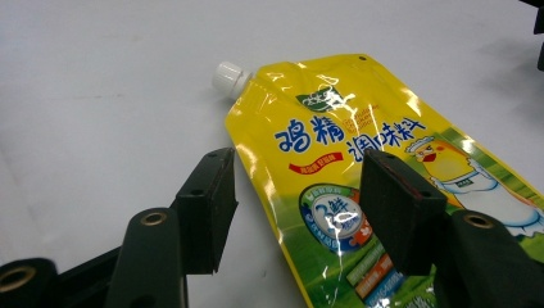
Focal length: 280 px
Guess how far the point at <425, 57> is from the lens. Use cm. 25cm
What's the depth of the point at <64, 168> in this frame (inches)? 6in
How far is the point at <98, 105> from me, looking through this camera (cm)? 19cm
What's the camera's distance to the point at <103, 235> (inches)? 5in
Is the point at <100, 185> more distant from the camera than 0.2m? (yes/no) no
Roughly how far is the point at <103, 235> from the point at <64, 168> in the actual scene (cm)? 5cm
